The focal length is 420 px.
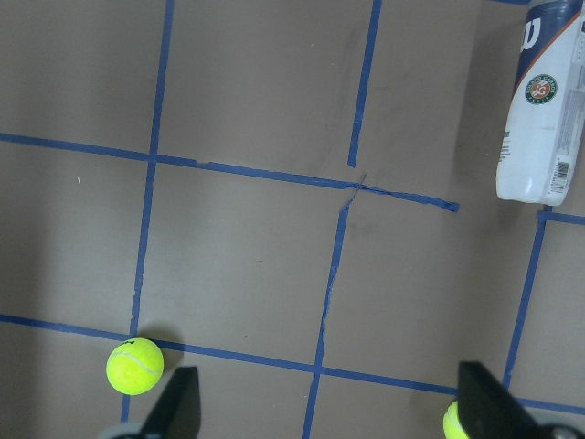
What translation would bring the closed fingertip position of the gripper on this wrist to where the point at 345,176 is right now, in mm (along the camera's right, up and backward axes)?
(50, 113, -355)

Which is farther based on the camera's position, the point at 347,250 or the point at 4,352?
the point at 4,352

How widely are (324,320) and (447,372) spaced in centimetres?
16.8

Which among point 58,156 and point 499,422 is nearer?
point 499,422

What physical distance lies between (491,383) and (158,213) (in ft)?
1.538

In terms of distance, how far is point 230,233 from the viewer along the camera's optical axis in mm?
530

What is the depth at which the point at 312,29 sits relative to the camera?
49.9 cm

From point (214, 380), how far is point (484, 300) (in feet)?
1.170

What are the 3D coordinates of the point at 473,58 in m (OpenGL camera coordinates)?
(0.210, 0.190, -0.494)

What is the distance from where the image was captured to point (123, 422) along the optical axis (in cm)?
56.6

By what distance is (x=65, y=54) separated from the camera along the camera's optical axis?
20.36 inches

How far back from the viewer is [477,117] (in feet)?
1.644

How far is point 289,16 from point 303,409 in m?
0.488

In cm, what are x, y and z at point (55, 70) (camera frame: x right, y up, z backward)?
(-29.3, 18.5, -52.0)

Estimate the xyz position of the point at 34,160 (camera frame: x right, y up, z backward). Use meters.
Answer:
(-0.327, 0.077, -0.533)

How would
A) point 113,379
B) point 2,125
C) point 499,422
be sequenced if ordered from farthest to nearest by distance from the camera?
1. point 2,125
2. point 113,379
3. point 499,422

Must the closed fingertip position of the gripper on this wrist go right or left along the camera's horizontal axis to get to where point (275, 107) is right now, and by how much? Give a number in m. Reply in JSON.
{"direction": "left", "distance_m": 0.034}

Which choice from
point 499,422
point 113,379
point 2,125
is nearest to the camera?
point 499,422

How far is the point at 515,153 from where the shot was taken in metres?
0.446

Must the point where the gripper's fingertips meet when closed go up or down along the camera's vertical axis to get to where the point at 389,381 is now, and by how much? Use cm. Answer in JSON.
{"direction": "down", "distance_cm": 14.6}

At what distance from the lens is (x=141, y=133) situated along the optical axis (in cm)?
52.3

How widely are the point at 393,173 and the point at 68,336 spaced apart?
1.537 ft

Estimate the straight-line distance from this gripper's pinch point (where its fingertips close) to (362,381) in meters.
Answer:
0.415

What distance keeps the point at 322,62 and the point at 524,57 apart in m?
0.218

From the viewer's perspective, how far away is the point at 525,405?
534 mm

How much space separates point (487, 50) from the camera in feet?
1.615
